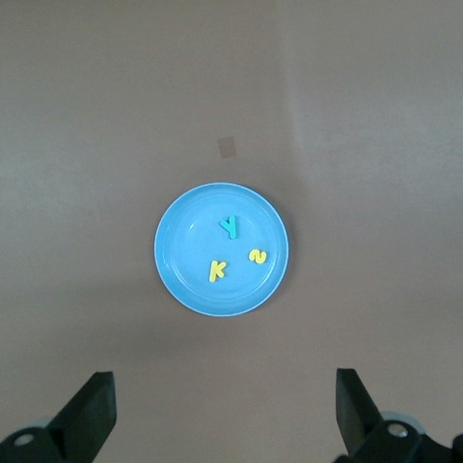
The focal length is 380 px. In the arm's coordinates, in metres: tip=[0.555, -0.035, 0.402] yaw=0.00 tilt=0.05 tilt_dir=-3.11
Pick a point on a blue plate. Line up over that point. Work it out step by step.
Blue plate: at (200, 233)
Where the gripper would land: (257, 253)
Offset right in the picture ≈ -0.086 m
Offset up in the picture ≈ 0.030 m
Picture right, in the arm's axes = (cos(yaw), sin(yaw)) = (cos(0.00), sin(0.00)) = (1.000, 0.000)
Picture up, in the arm's axes = (-sin(yaw), cos(yaw)) = (0.000, 1.000)
Move = offset right × picture right + offset up × picture up = -0.086 × (1.000, 0.000) + 0.030 × (0.000, 1.000) = (-0.086, 0.030) m
New position = tip + move = (0.555, -0.035) + (-0.086, 0.030) = (0.469, -0.005) m
Length of the move = √((-0.086)² + 0.030²) = 0.091 m
Lined up before moving (within 0.02 m)? 0.091 ≥ 0.02, so no
